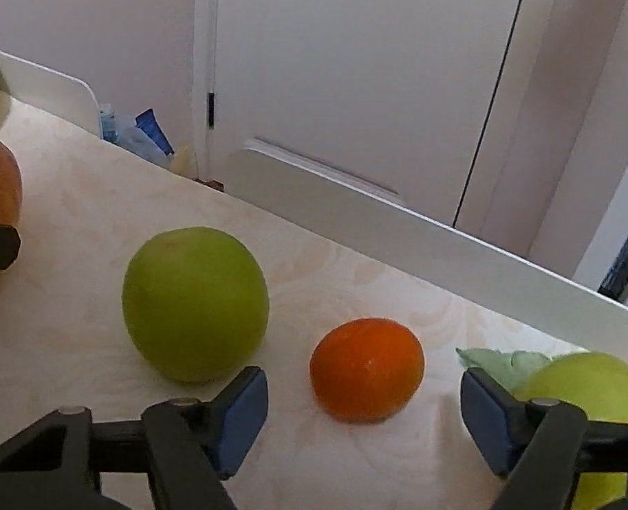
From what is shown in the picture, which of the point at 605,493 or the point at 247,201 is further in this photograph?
the point at 247,201

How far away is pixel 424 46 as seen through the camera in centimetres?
102.7

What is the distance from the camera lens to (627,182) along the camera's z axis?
0.727 ft

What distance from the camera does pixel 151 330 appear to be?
0.531ft

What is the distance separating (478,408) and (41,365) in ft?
0.525

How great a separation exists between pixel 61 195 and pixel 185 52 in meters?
1.220

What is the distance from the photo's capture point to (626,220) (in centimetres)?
23.2

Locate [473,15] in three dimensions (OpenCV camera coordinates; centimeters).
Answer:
(31.7, -49.3, 93.0)

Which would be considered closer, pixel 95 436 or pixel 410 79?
pixel 95 436

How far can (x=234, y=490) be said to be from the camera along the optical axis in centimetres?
15.2

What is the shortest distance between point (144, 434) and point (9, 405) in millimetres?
116

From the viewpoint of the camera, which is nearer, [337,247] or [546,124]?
[337,247]

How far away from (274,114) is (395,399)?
1.263 meters

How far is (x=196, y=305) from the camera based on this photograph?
160 mm

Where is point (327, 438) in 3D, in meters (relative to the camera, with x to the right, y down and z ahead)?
(0.004, 0.064, 0.170)

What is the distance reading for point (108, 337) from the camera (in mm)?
193

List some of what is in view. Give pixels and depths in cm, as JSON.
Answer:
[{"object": "green apple", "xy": [195, 304], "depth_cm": 16.0}, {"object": "small orange", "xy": [366, 369], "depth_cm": 16.2}]

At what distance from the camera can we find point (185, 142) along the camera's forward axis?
151.8 centimetres
